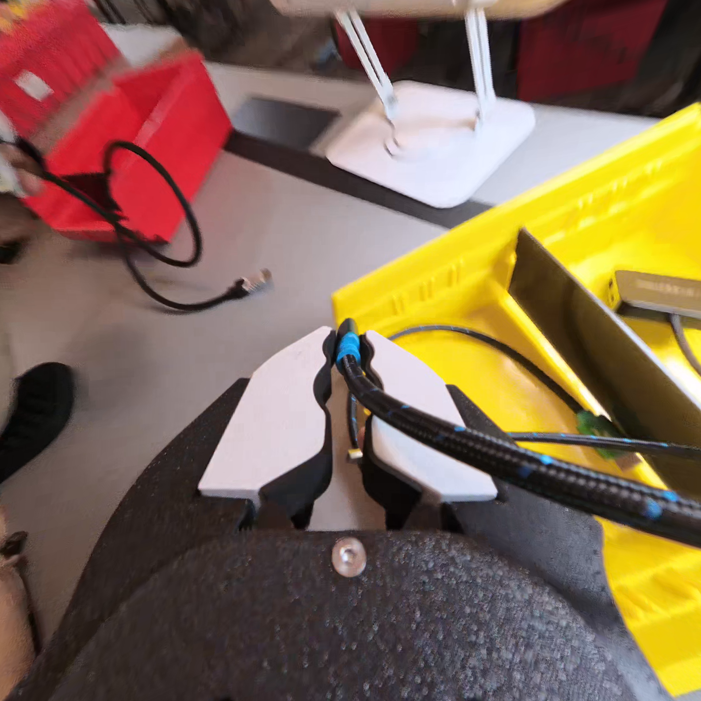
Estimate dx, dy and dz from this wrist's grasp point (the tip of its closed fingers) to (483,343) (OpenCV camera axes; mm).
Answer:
(117, 2, 113)

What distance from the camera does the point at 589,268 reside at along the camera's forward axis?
0.255 metres

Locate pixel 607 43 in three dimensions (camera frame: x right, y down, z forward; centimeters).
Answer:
(94.0, -112.3, 107.7)

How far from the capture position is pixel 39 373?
0.396 m

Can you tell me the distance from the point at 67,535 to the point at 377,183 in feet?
1.737

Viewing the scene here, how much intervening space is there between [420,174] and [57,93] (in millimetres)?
903

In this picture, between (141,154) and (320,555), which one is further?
(141,154)

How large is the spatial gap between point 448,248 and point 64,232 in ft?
1.972

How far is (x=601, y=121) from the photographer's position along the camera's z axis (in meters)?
0.312

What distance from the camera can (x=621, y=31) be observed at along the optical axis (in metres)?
1.044

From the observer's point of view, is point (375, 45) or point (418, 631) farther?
point (375, 45)

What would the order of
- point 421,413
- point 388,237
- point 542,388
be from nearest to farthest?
point 421,413
point 542,388
point 388,237

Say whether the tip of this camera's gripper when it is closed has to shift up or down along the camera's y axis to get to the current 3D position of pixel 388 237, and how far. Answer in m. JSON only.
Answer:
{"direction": "up", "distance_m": 0.122}

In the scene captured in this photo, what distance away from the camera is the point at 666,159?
0.633 feet

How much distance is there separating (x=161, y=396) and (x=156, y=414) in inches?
0.85

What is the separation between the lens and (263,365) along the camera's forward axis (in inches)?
3.97

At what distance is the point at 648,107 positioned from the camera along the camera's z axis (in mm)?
1121

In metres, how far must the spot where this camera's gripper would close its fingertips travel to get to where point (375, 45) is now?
2.167

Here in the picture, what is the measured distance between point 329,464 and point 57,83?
1.089m

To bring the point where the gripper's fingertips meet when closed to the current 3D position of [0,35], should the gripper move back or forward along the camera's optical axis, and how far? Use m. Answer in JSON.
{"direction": "forward", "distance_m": 0.578}

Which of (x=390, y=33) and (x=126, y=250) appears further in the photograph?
(x=390, y=33)

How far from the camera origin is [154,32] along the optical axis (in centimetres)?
70.2

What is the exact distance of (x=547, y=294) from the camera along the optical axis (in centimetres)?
20.5

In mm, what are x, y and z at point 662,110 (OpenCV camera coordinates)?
(1162, -895, 1097)

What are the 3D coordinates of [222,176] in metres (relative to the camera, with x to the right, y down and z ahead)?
(-0.212, -0.288, 0.487)

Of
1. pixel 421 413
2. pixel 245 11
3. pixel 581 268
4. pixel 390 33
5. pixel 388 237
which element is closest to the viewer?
pixel 421 413

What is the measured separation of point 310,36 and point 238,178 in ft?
8.833
